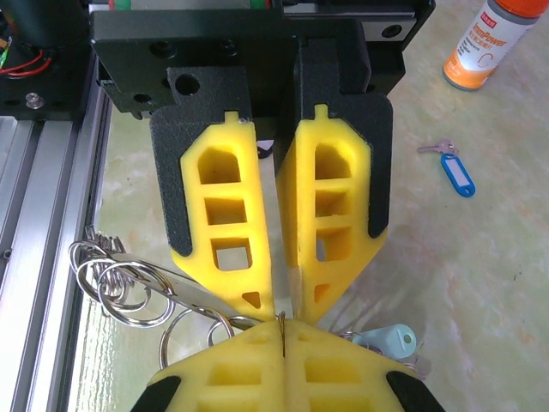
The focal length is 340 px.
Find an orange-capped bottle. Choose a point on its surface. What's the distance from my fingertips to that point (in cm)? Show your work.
Where the fingertips would meet: at (283, 337), depth ~ 9.3 cm
Orange-capped bottle: at (502, 21), depth ~ 32.4 cm
Forward = object depth - fingertip depth = 32.4 - 9.3 = 23.1 cm
Right of the fingertips ~ 21.9 cm
Down from the fingertips ~ -21.7 cm
Total distance = sqrt(forward**2 + right**2 + down**2) = sqrt(23.1**2 + 21.9**2 + (-21.7)**2) = 38.5 cm
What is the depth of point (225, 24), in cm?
8.6
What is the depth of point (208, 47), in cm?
8.7
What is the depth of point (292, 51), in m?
0.091
